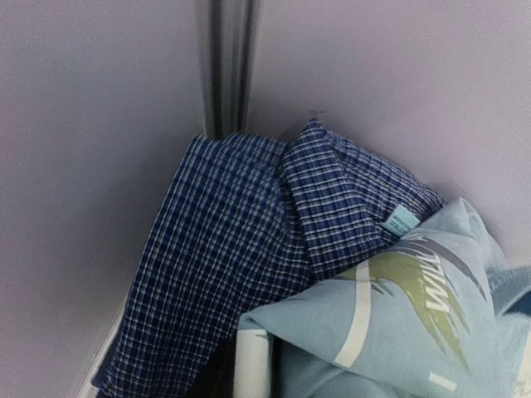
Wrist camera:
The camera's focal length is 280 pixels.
Can you confirm the jaws are lined up with the blue cloth located at x=264, y=217 to within 0.037m? Write 1 for yes and 0 for no. 1
Tool tip moves 0.06m along its heading. Still short of the blue cloth located at x=264, y=217 afterwards? Write 1 for yes and 0 for no. 1
